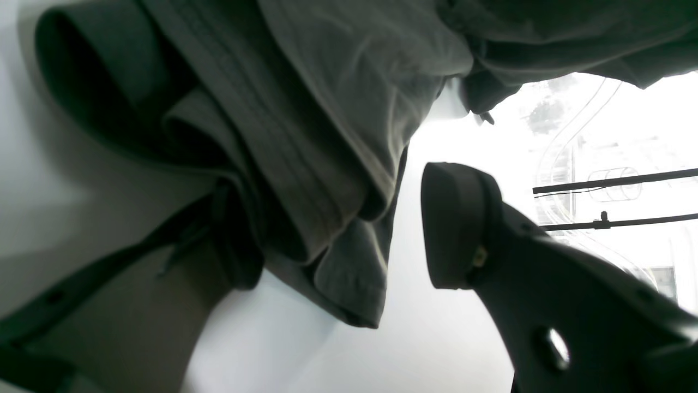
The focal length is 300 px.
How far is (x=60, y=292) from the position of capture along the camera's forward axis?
5.2 centimetres

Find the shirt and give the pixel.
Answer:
[306, 152]

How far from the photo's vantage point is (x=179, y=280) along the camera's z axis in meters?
0.070
